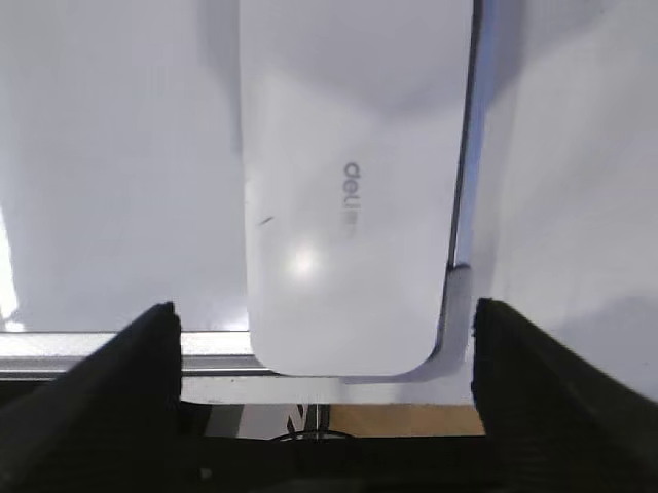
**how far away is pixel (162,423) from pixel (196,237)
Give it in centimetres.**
8.7 centimetres

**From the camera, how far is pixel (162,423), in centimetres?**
10.9 centimetres

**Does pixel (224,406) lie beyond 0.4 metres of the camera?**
No

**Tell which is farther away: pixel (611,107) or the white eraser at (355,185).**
Pixel (611,107)

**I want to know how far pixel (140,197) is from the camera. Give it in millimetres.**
181 millimetres

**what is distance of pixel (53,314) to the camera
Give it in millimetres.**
192 millimetres

